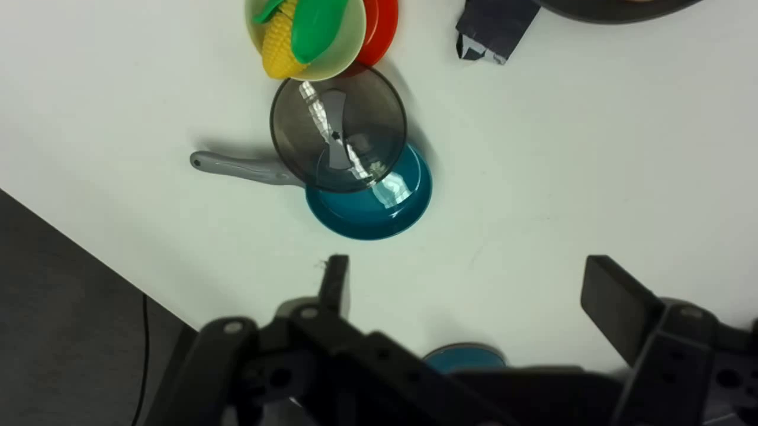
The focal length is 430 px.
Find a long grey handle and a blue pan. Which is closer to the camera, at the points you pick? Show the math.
Long grey handle: at (243, 167), depth ≈ 38.3 cm
Blue pan: at (368, 221), depth ≈ 44.3 cm
Compare the depths: 38.3 < 44.3
Closer: long grey handle
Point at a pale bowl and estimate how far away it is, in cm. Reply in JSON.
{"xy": [356, 36], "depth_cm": 30.2}
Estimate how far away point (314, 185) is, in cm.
38.7
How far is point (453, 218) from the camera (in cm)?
45.6
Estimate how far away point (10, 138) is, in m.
0.377
